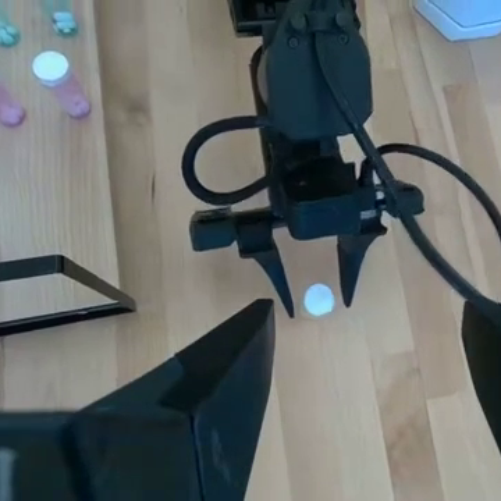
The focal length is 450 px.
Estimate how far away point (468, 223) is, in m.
0.493
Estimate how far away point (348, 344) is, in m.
0.441
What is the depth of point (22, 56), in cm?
41.9
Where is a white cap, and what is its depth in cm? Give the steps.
Pixel: (49, 63)
Opposite edges: (32, 68), (68, 68)
Apparent span = 68 − 32 = 36 px
Physical span ≈ 2.7 cm
Distance from the camera = focal length × physical span ÷ apparent span = 450 × 2.7 ÷ 36 = 33.8 cm
